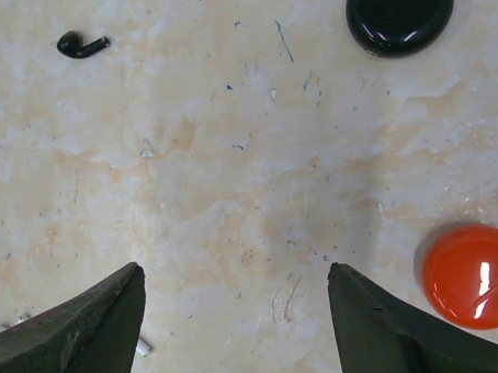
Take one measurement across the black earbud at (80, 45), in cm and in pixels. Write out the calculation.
Real span ≈ 2.7 cm
Endpoints: (57, 41), (101, 49)
Span in pixels = √((101 − 57)² + (49 − 41)²) = 45 px
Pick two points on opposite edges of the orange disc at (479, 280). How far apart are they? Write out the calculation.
Real span ≈ 4.8 cm
Endpoints: (479, 225), (479, 328)
Span in pixels = 328 − 225 = 103 px
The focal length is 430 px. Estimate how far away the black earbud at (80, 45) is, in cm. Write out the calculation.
Depth = focal length × real span / span in pixels = 430 × 2.7 / 45 = 25.8 cm
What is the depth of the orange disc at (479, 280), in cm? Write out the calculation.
Depth = focal length × real span / span in pixels = 430 × 4.8 / 103 = 20.0 cm
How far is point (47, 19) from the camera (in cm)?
27.3
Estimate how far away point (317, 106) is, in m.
0.230
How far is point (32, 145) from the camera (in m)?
0.282
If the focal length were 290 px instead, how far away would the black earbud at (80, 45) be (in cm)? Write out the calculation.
Depth = focal length × real span / span in pixels = 290 × 2.7 / 45 = 17.4 cm
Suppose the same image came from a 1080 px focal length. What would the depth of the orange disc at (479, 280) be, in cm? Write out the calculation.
Depth = focal length × real span / span in pixels = 1080 × 4.8 / 103 = 50.3 cm
